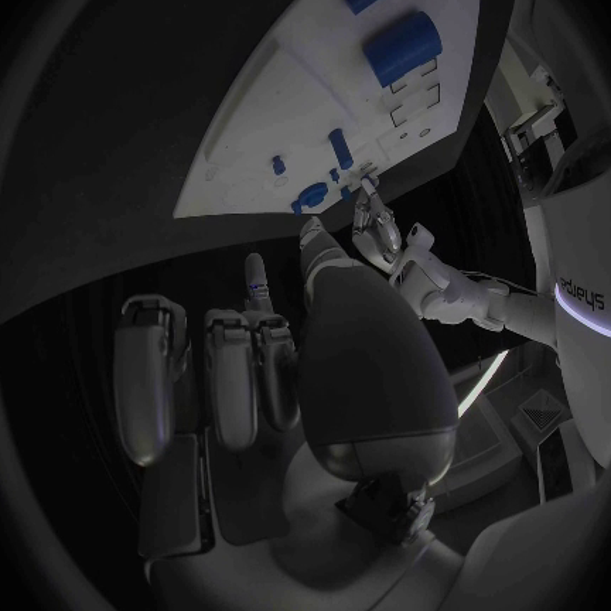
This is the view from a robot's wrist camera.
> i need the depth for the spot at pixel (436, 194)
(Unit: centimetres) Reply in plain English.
111.1 cm from the camera.
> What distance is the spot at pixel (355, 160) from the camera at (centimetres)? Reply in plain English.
That's 27.7 cm.
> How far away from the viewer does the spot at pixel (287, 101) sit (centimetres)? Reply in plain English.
12.0 cm, roughly.
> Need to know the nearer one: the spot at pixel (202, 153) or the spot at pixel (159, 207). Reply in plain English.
The spot at pixel (202, 153) is nearer.
